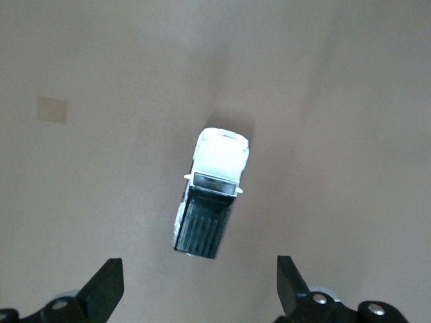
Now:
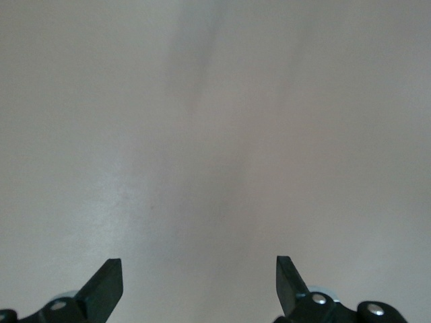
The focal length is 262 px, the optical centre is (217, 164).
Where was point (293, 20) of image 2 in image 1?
[251, 139]
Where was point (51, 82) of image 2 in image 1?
[24, 202]
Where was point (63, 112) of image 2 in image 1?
[36, 226]
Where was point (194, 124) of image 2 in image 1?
[157, 234]
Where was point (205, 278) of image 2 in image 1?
out of view
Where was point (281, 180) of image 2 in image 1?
[251, 283]
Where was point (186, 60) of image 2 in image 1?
[144, 180]
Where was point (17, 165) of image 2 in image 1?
out of view
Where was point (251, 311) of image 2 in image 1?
out of view
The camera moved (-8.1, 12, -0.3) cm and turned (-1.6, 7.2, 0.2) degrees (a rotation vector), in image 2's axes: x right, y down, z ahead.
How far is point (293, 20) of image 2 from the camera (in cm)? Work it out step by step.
In image 1: (251, 139)
Lens distortion: small
Without the rotation = (251, 139) rotated by (1.6, -7.2, -0.2) degrees = (218, 132)
Shift in y = 132 - 20 = 112 px
Pixels from centre = 132 - 164 = -32 px
Depth = (focal length * move down - pixels from centre * move ahead) / shift = (262 * 12 - (-32) * (-0.3)) / 112 = (3144 - 9.6) / 112 = 3134.4 / 112 = 28.0 cm
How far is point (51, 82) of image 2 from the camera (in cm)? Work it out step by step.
In image 1: (24, 202)
Lens distortion: small
Without the rotation = (24, 202) rotated by (1.6, -7.2, -0.2) degrees = (-31, 199)
Shift in y = 199 - 82 = 117 px
Pixels from centre = 199 - 164 = 35 px
Depth = (focal length * move down - pixels from centre * move ahead) / shift = (262 * 12 - 35 * (-0.3)) / 117 = (3144 - (-10.5)) / 117 = 3154.5 / 117 = 27.0 cm
